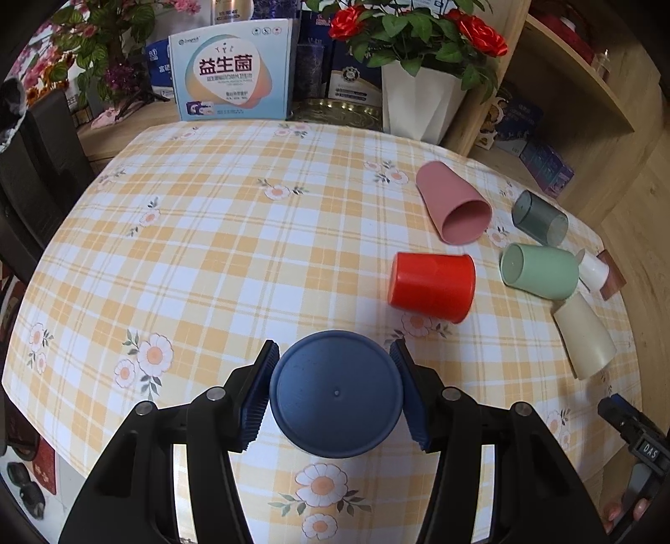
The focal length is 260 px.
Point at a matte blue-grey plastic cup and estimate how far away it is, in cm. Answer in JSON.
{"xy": [336, 388], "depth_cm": 8.5}
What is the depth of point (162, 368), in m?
0.174
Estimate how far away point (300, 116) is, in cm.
49.1
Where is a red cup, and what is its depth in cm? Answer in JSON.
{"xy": [429, 284], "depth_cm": 19.7}
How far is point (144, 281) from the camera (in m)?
0.212
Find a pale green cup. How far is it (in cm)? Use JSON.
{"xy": [547, 273], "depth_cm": 23.1}
